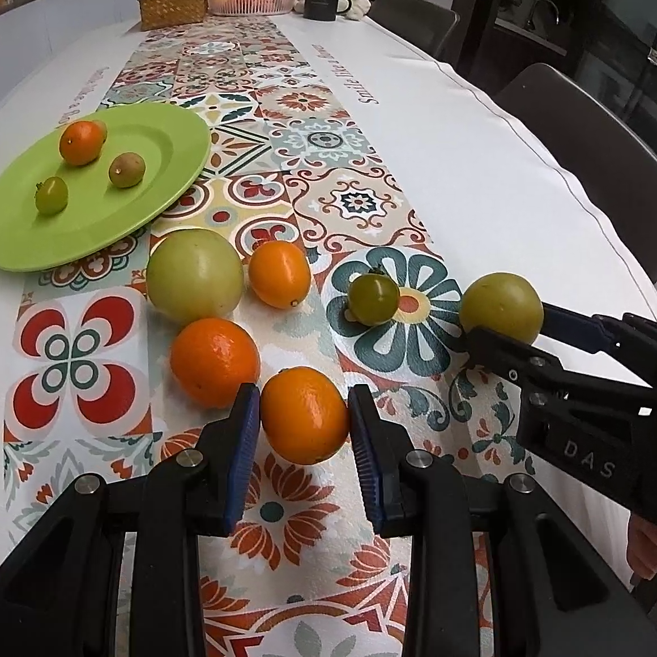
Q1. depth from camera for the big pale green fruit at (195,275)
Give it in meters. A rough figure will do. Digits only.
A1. 0.15

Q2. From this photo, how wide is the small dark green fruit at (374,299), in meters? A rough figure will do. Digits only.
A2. 0.03

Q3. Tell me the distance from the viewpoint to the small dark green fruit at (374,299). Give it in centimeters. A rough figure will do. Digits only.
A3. 17

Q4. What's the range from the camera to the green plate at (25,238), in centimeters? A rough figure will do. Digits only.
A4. 19

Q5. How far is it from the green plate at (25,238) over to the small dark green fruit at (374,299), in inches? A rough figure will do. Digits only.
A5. 10

